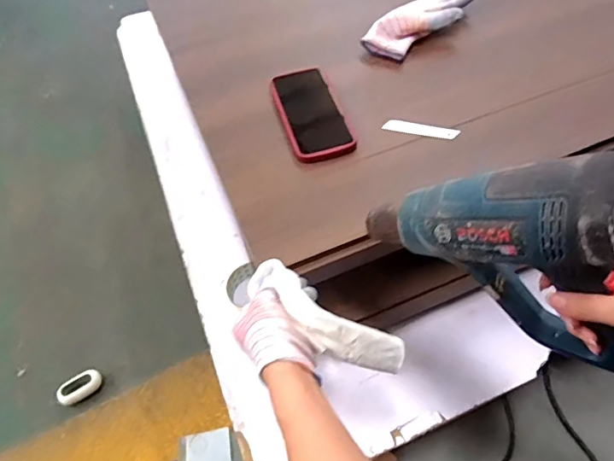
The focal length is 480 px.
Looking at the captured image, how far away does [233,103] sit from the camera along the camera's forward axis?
67.7 centimetres

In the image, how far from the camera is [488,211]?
1.096 feet

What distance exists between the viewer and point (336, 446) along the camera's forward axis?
0.363 metres

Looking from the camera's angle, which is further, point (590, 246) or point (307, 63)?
point (307, 63)

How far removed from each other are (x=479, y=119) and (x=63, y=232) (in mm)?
913

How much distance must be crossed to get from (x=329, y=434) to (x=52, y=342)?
767mm

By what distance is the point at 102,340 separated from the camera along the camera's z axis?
0.929m

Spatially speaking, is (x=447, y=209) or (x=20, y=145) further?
(x=20, y=145)

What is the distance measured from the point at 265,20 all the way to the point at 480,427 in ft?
2.567

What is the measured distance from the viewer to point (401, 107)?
0.651 meters

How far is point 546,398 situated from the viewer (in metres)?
0.803

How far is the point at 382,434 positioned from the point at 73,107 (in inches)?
44.04

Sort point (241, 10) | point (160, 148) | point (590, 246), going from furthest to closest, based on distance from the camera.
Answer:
1. point (160, 148)
2. point (241, 10)
3. point (590, 246)

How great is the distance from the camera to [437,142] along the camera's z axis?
62.3 cm

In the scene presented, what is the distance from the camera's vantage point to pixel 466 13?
768 mm

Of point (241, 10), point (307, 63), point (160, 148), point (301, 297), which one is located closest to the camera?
point (301, 297)

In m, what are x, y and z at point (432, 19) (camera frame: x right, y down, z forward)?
(0.188, -0.313, 0.702)

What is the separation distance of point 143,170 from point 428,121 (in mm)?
830

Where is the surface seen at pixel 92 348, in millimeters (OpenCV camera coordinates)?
(-397, 222, 920)

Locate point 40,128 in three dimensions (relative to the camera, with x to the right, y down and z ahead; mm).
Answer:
(-660, -253, 1252)

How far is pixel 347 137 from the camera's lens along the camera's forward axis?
611 millimetres

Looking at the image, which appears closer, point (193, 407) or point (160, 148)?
point (193, 407)

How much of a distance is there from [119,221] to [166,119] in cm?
28.5
